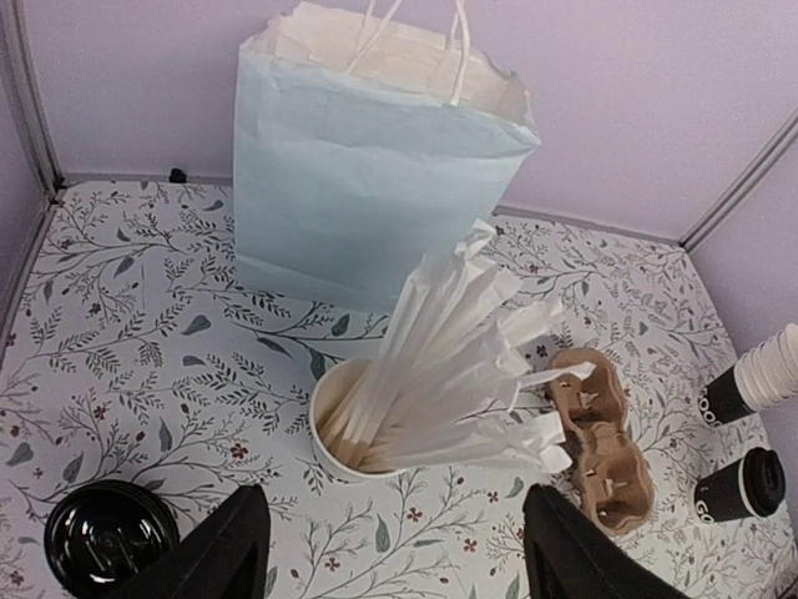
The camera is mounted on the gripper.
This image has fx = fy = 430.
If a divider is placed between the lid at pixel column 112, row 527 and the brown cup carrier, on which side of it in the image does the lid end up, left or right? Left
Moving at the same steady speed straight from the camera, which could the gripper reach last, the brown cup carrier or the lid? The brown cup carrier
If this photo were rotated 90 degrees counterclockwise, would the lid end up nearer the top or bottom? Bottom
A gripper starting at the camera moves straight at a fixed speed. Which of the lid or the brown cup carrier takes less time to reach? The lid
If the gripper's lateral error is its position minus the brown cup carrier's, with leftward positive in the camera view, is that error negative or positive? Positive
